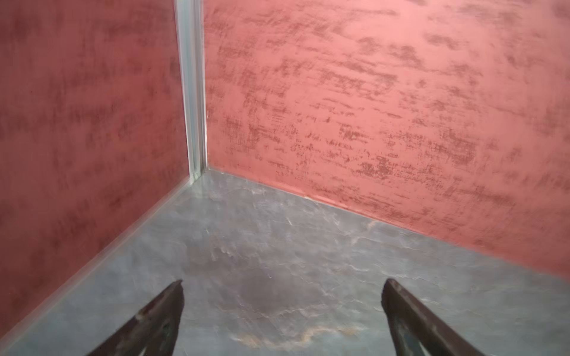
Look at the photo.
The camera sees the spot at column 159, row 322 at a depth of 7.7 centimeters.
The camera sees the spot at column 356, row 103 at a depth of 39.4 centimeters.
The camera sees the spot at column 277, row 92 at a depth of 42.1 centimeters.
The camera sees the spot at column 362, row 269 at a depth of 36.8 centimeters.
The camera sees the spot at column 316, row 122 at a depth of 43.1 centimeters.
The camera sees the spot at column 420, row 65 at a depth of 34.0 centimeters.
